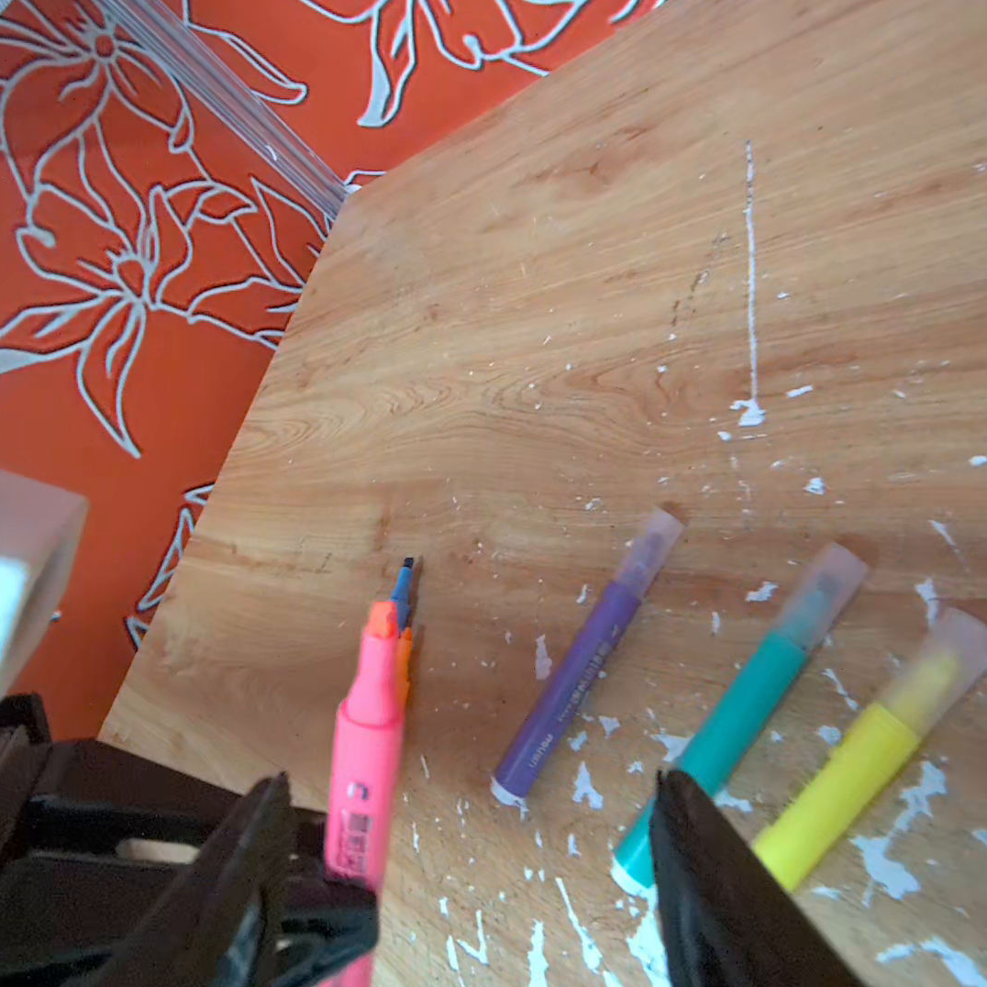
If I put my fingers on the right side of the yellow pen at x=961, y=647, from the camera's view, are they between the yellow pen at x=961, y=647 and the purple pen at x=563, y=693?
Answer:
No
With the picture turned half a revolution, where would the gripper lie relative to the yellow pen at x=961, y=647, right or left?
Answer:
Right
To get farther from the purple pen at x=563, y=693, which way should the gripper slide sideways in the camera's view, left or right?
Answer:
Left
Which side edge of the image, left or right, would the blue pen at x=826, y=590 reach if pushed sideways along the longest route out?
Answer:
Left
